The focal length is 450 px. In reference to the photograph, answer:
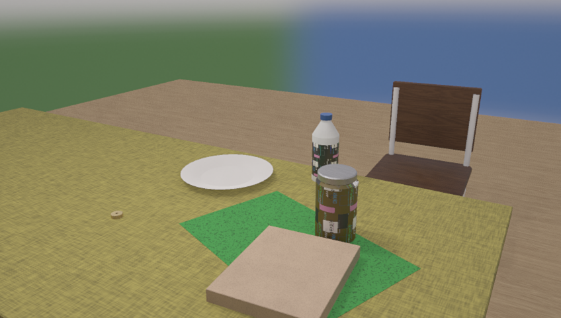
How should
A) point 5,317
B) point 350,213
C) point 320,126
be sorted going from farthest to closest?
1. point 320,126
2. point 350,213
3. point 5,317

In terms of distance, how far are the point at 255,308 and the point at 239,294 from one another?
0.116 feet

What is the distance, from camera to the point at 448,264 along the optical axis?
2.683 feet

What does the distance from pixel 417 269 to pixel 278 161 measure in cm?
59.3

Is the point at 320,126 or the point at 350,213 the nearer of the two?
the point at 350,213

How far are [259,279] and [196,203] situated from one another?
1.223ft

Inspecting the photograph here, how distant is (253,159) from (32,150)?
72.0cm

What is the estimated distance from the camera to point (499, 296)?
2030 mm

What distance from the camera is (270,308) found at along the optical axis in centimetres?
67.2

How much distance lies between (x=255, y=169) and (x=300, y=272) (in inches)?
20.28

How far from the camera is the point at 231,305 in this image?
27.73 inches

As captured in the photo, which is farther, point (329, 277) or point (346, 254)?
point (346, 254)

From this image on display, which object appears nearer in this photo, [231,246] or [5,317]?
[5,317]

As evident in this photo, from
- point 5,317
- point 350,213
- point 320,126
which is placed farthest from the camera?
point 320,126

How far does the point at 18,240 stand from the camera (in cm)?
91.1

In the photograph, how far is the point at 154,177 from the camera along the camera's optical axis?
121.2cm

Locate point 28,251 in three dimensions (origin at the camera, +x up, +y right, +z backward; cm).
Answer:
(-17.8, -48.6, -87.4)

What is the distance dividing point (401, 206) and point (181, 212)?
50.1 cm

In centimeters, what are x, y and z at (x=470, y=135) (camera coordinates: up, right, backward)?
(11.4, 92.5, -220.2)

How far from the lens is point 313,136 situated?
113.6cm

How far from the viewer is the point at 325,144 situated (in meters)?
1.122

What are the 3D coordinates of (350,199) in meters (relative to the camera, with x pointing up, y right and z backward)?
(-0.076, 0.130, -0.842)

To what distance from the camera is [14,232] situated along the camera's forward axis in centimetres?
94.4
